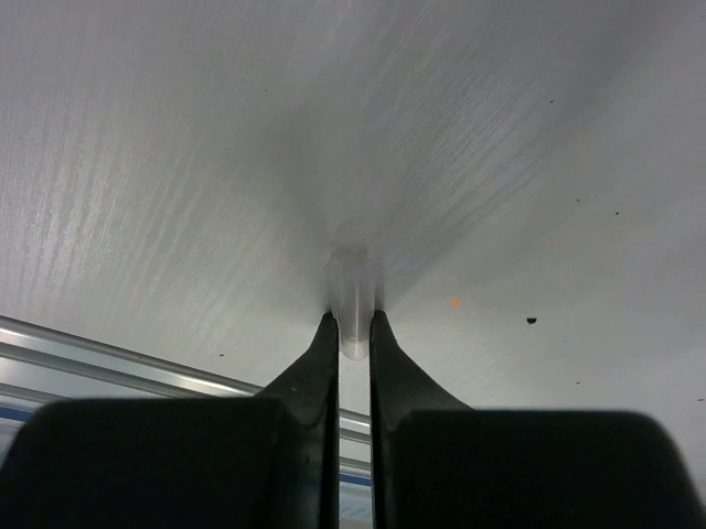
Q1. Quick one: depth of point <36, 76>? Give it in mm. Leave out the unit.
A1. 88

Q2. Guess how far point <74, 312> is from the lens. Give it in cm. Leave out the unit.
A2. 14.2

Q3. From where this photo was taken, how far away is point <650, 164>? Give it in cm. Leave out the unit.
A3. 11.0

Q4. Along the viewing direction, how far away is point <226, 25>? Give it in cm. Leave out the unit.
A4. 8.3

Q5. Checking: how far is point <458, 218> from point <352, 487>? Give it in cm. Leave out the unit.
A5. 20.3

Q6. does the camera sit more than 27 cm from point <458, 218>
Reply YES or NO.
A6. NO.

